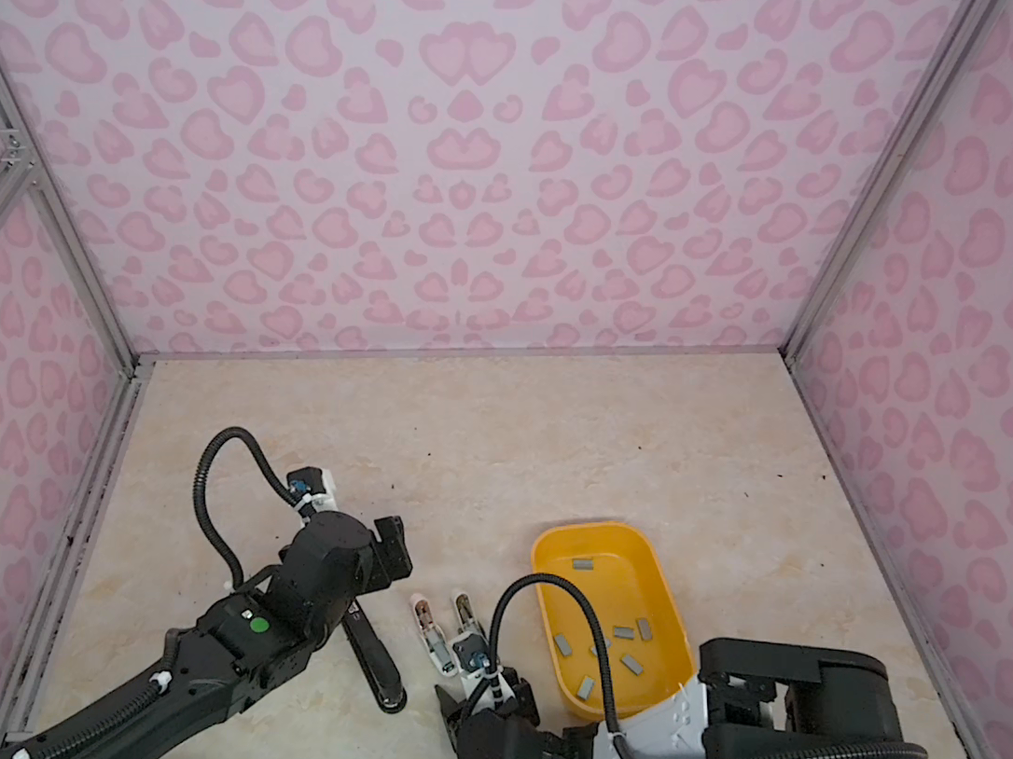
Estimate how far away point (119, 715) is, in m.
0.485
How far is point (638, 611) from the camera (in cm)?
92.8
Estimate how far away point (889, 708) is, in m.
0.471
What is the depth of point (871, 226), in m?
1.044
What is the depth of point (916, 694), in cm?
85.8
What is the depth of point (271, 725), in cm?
84.1
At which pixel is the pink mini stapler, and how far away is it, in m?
(419, 603), 0.869 m
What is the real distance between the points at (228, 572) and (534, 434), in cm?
62.3
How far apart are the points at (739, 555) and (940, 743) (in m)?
0.301
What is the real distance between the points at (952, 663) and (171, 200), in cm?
126.3
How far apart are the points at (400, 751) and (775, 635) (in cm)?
50.5
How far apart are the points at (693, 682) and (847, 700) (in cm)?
9.9
